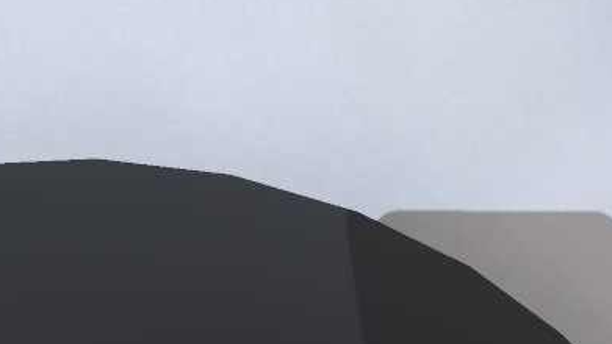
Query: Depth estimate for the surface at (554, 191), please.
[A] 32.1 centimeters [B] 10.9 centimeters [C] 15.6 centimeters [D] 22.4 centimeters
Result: B
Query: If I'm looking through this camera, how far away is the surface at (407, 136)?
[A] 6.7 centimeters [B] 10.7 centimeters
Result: B
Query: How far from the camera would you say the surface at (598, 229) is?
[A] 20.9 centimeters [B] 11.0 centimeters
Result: B
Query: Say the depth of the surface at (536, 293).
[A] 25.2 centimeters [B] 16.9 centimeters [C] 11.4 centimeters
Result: C
